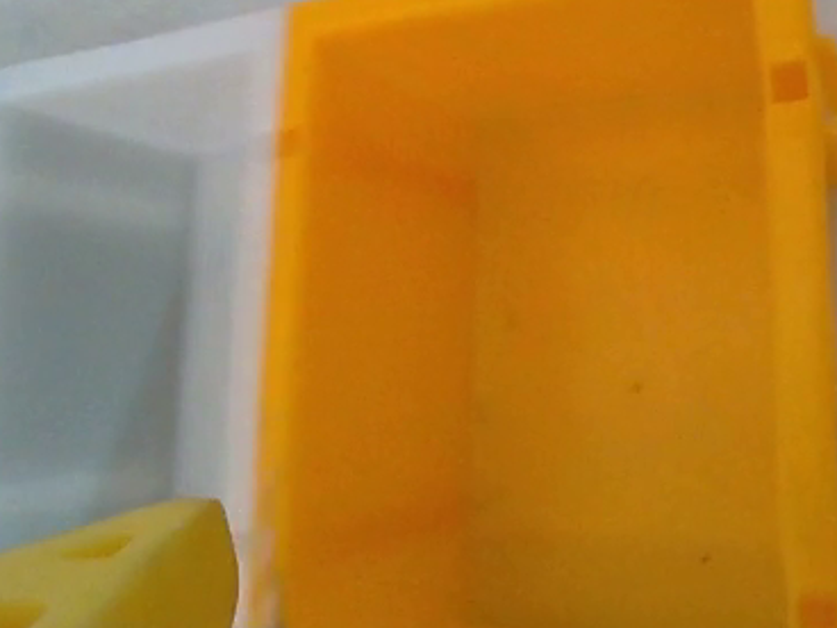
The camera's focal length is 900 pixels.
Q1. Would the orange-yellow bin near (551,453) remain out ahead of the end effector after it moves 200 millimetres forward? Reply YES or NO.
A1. NO

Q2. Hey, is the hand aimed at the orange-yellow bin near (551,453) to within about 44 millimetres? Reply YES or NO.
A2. NO

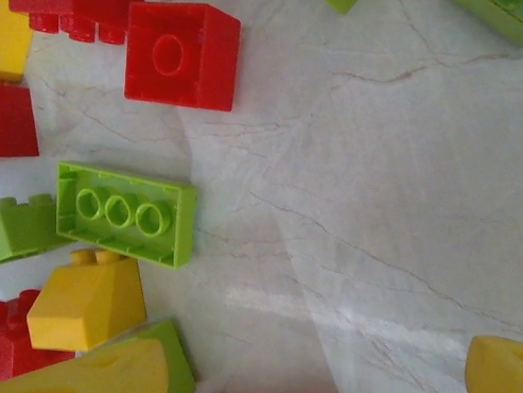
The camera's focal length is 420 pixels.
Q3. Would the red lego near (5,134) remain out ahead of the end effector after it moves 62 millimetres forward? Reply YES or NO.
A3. YES

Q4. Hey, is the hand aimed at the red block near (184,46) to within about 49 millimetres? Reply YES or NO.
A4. NO

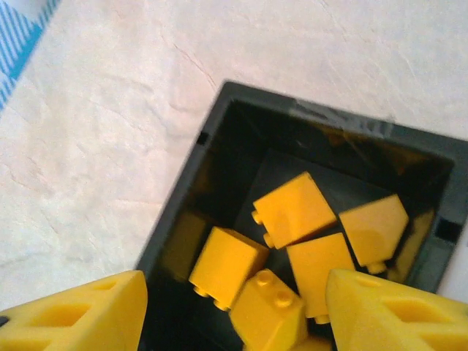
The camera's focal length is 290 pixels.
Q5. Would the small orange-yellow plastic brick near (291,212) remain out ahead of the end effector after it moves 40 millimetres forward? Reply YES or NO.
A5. YES

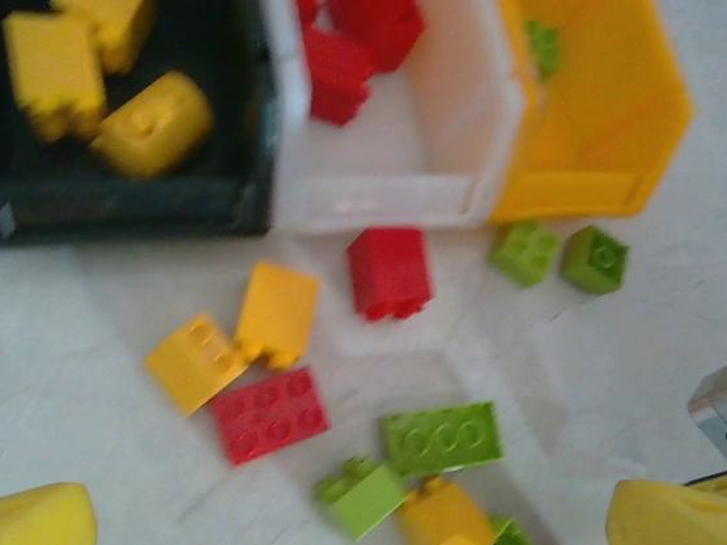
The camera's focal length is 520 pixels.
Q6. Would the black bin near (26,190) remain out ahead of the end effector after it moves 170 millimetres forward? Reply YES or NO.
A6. NO

